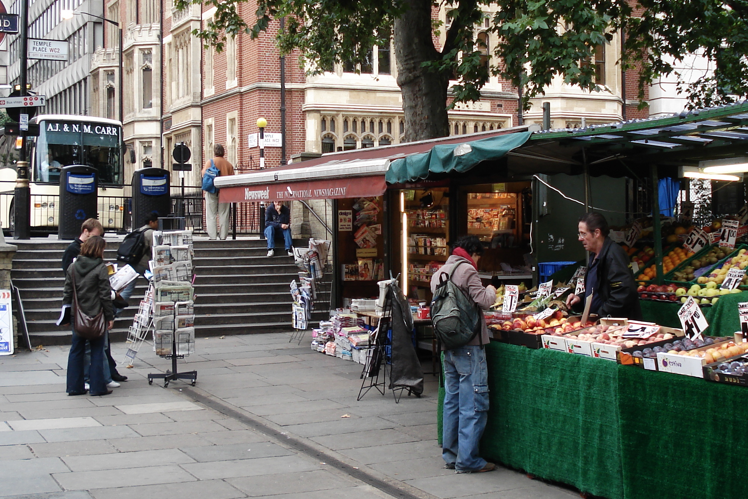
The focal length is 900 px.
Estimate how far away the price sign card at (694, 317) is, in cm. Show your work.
Edge pixels: (683, 304), (699, 335)
True span ~ 26.2 cm
Apparent span = sqrt((699 - 683)**2 + (335 - 304)**2) = 35 px
Distance from the camera = focal length * true span / apparent span = 900 * 26.2 / 35 = 673.7 cm
